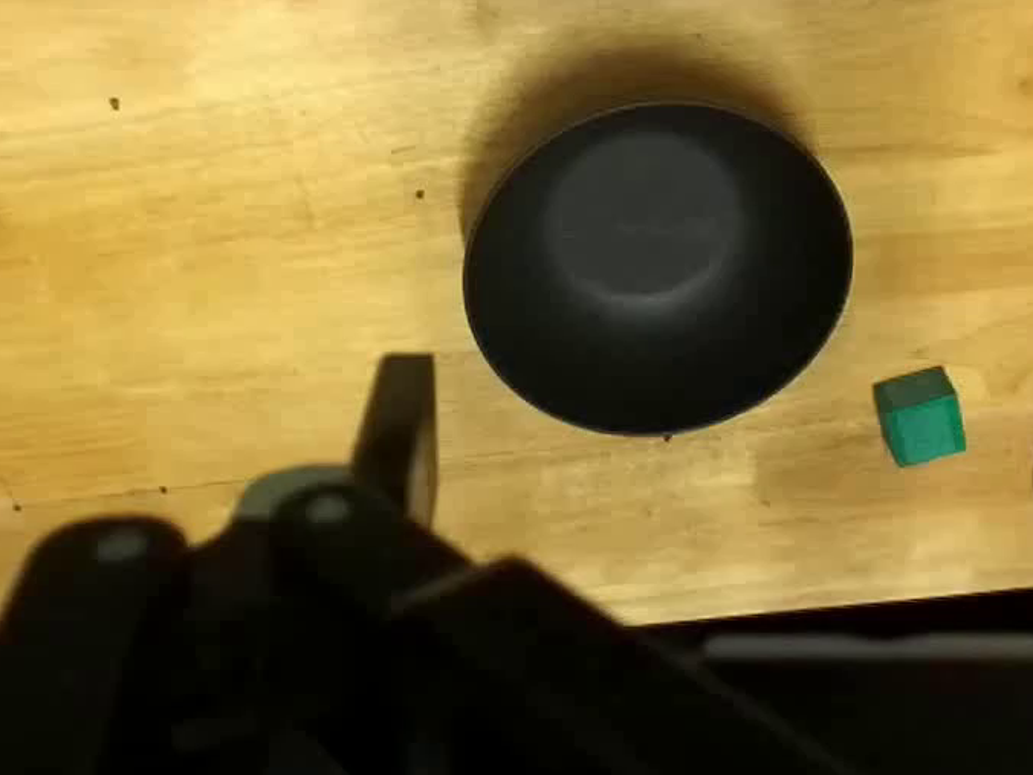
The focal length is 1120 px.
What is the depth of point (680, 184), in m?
0.525
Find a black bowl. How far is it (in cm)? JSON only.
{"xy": [653, 263], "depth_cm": 54.8}
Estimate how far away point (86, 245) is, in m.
0.555
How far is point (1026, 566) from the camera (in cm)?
67.6
